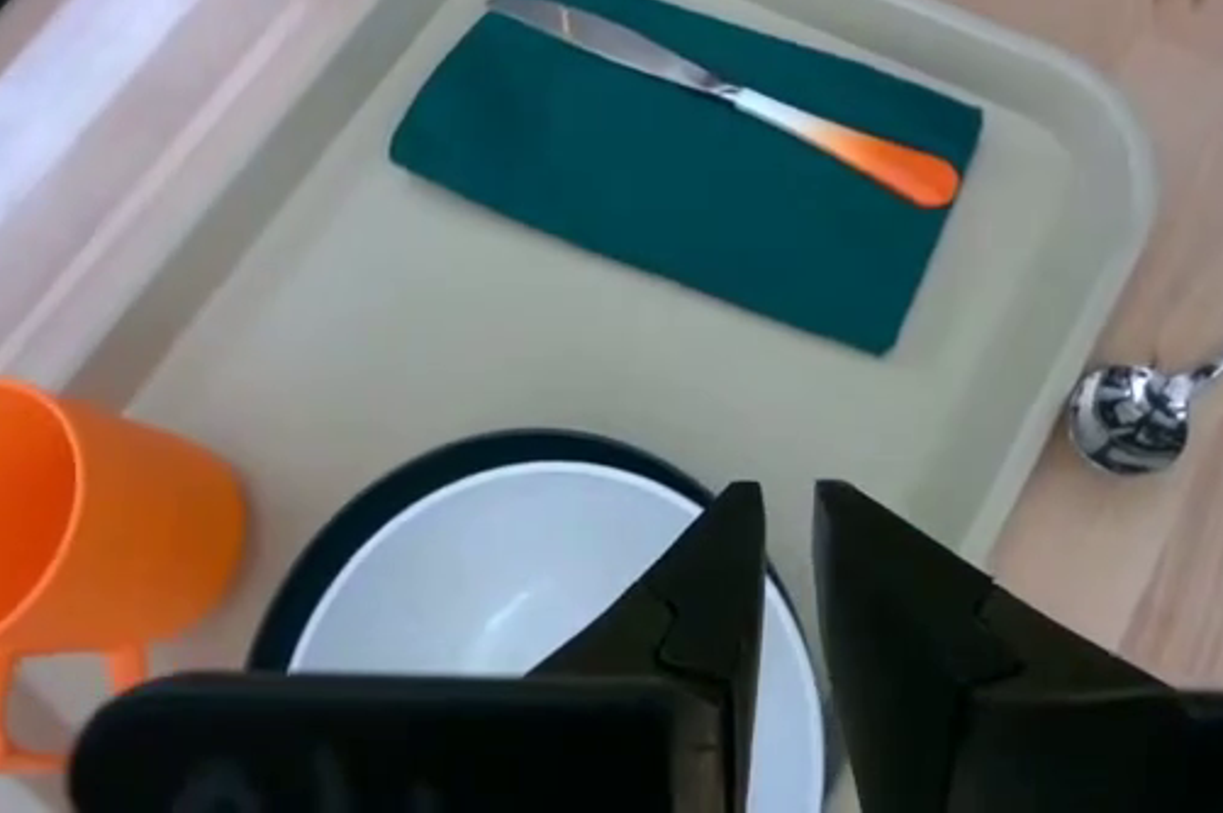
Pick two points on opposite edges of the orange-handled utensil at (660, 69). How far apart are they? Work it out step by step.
Physical size ≈ 23.4 cm
Opposite edges: (492, 0), (956, 192)
Size in the image = √((956 − 492)² + (192 − 0)²) = 502 px
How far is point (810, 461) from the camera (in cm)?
30.4
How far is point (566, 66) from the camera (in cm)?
36.0
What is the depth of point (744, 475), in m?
0.31
